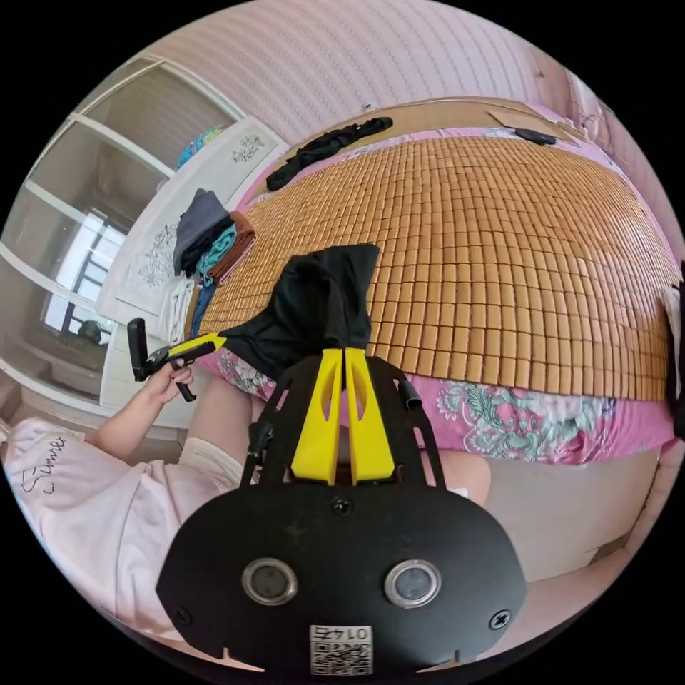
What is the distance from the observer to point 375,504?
0.044 meters

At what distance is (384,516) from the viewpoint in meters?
0.041

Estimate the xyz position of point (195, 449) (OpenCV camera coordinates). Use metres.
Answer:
(-0.342, 0.236, 0.356)

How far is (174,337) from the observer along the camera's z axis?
2.136 ft

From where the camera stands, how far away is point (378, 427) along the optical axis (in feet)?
0.237

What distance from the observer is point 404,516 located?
4.0 cm

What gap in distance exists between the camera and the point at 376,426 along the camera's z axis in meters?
0.073

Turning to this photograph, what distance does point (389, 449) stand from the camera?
65 mm

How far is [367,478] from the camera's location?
0.057 meters

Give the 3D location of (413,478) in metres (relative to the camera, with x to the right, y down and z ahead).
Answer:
(0.023, 0.042, 0.054)

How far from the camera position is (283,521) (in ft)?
0.130

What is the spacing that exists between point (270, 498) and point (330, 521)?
0.018m

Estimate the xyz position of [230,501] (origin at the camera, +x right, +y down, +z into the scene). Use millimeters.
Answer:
(-32, 44, 42)
